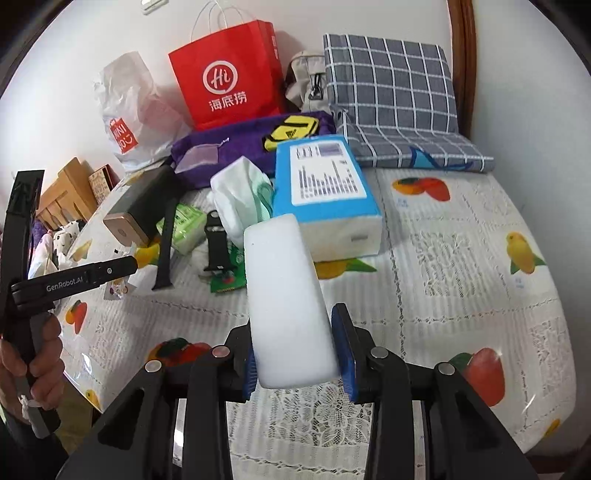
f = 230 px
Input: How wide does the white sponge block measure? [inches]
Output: The white sponge block is roughly 1.3 inches across.
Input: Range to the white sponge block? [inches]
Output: Judging by eye, the white sponge block is 3.6 inches from the camera.
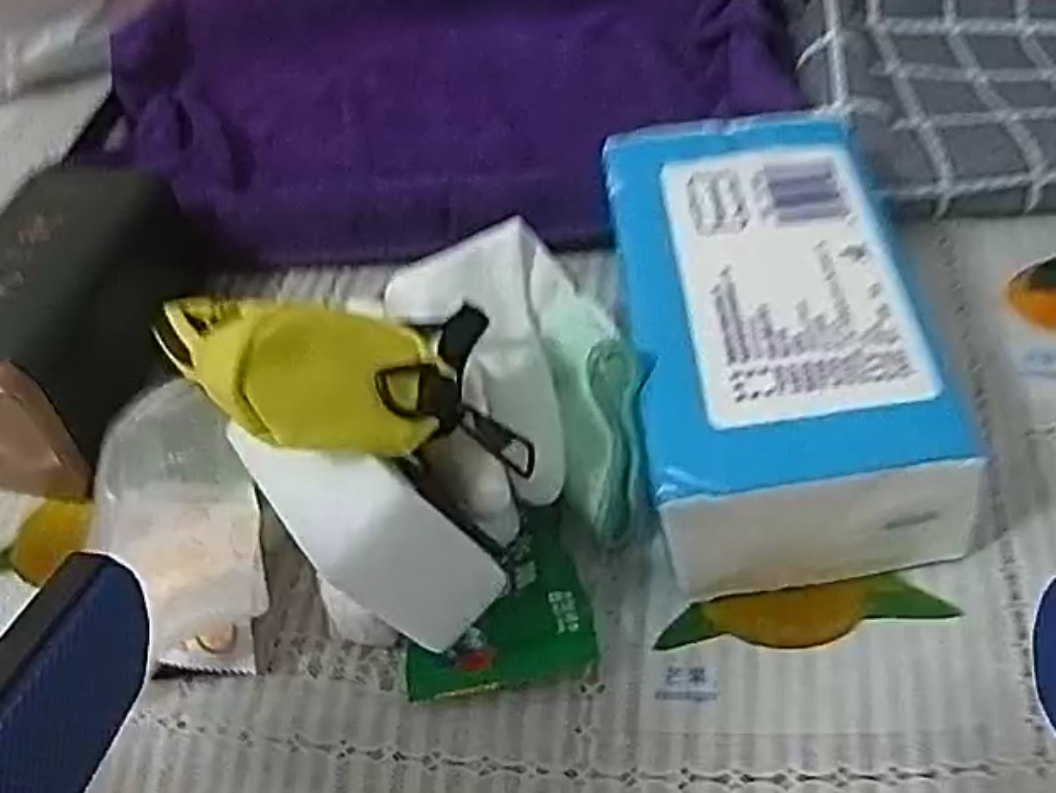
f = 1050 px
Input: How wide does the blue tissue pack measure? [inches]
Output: The blue tissue pack is roughly 3.2 inches across.
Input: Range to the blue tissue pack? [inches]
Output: Judging by eye, the blue tissue pack is 10.5 inches from the camera.
